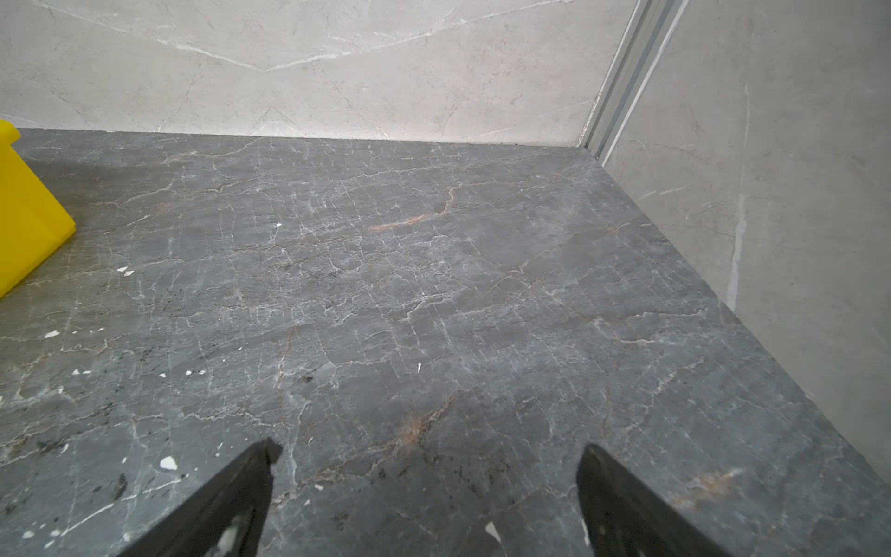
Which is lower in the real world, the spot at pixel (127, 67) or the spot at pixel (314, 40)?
the spot at pixel (127, 67)
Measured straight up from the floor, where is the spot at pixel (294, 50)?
7.6 cm
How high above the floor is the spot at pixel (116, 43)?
7.5 cm
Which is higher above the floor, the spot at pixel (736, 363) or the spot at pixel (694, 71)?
the spot at pixel (694, 71)
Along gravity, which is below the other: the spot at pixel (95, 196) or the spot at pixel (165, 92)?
the spot at pixel (95, 196)
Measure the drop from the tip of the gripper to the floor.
7.7 cm
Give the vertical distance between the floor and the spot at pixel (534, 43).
9.6 cm
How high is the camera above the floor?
18.0 cm
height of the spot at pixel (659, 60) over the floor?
9.7 cm
